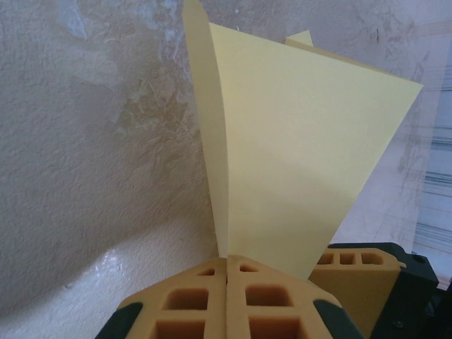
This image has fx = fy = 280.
[request] gripper to the paper plane near (296,141): go left or go right?
A: right
B: left
[reply] A
[request] would 3 inches of forward travel leave the gripper short of the paper plane near (296,141)
A: No
B: Yes
[reply] A
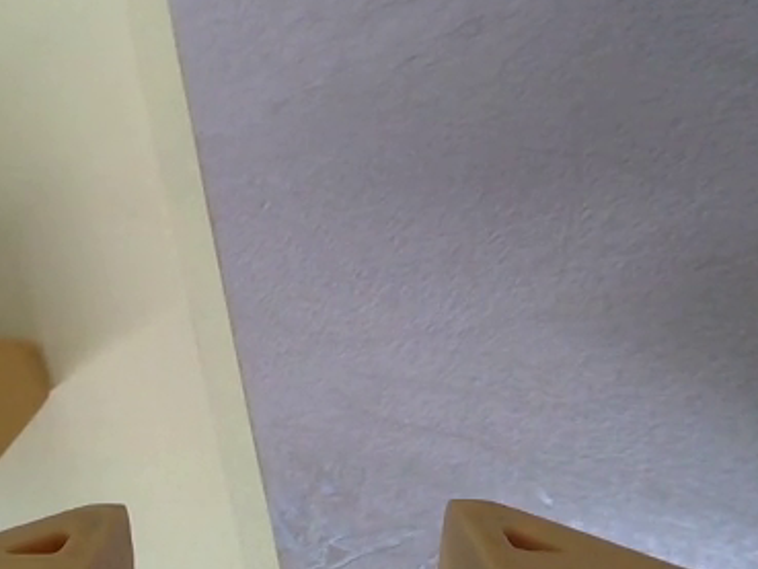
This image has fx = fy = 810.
[request] gripper to the sheet near (42,130): go left or go right?
A: left
B: right
[reply] A
[request] would 2 inches of forward travel leave the gripper short of the sheet near (42,130)
A: Yes
B: No
[reply] A
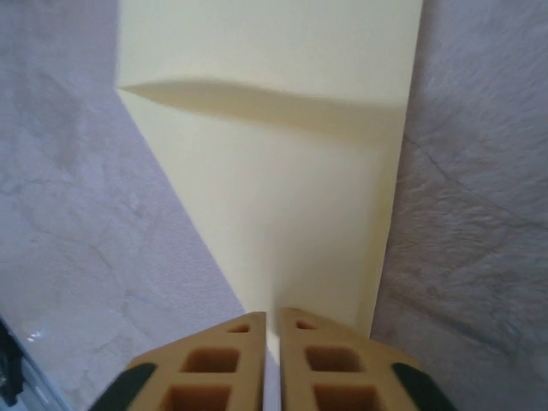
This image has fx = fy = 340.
[request] would 1 inch of forward travel leave the gripper short of the paper near (290,197)
A: Yes
B: No
[reply] B
